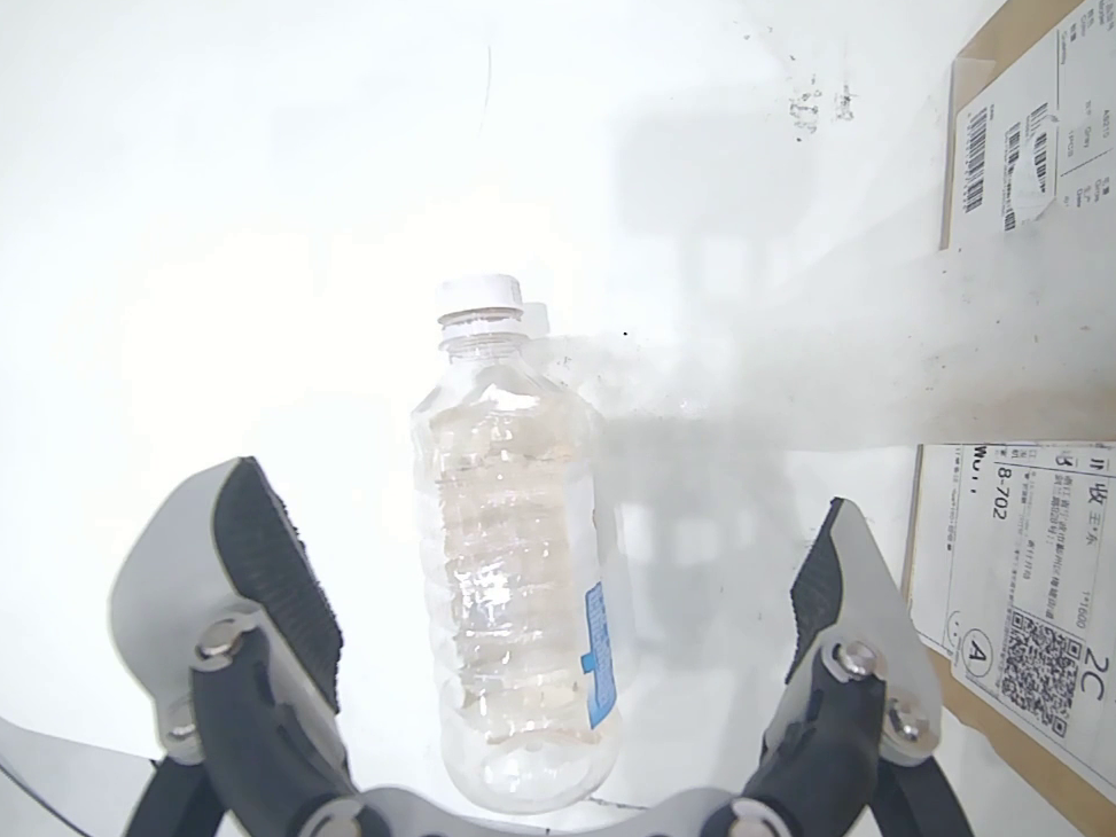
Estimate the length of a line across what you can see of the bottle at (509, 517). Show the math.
True size ≈ 18.0 cm
Edges: (489, 275), (534, 812)
Size in the image = √((534 − 489)² + (812 − 275)²) = 539 px
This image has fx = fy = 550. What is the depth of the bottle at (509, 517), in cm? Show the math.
Depth = focal length × true size / size in the image = 550 × 18.0 / 539 = 18.4 cm
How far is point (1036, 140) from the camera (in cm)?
14.4
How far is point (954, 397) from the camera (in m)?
0.197
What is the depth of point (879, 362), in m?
0.209
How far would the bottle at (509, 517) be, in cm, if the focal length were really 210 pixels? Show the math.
Depth = focal length × true size / size in the image = 210 × 18.0 / 539 = 7.0 cm
